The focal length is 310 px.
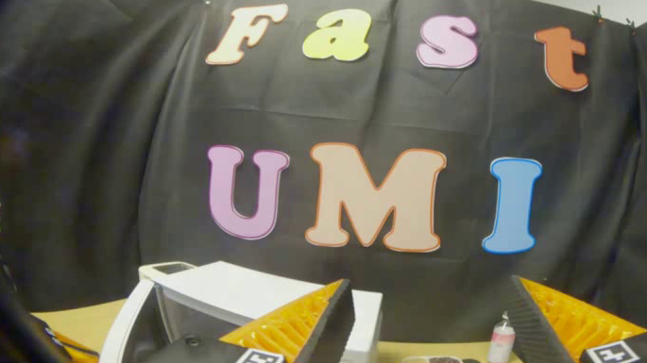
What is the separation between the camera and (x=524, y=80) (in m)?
0.74

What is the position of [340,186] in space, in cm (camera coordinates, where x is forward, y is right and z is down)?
(84.6, 4.7, 1.5)

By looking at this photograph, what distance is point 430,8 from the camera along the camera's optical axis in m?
0.86

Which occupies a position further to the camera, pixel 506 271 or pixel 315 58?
pixel 315 58

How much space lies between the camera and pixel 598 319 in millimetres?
66

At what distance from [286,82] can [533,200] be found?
0.86m

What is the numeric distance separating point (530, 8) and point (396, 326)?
4.449ft

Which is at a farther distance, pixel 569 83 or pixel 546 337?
pixel 569 83

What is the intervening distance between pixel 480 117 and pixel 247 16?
0.98 meters

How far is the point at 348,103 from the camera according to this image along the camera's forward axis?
2.855 feet

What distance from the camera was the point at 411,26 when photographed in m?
0.86

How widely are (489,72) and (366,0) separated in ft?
1.80

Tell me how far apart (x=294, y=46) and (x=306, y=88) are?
0.642ft

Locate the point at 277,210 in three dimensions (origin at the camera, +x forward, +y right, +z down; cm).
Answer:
(88.5, -14.0, 9.7)

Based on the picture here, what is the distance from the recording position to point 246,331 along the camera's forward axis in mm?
104

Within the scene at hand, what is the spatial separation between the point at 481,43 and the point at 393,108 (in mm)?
404

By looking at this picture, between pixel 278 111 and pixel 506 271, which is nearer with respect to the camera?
pixel 506 271

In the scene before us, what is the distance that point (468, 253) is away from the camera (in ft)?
2.45

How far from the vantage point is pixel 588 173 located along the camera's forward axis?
0.65 meters

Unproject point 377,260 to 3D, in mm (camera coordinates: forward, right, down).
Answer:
(805, 137, 250)

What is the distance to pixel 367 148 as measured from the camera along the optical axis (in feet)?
2.75
